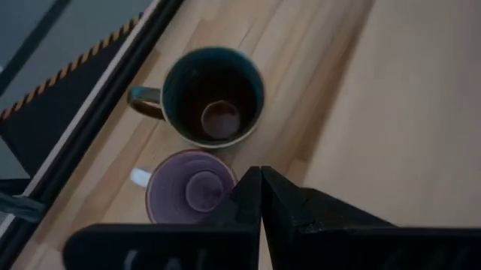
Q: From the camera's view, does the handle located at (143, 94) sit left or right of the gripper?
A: left
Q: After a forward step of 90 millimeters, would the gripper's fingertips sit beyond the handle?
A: no
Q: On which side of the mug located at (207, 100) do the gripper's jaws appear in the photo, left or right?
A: right
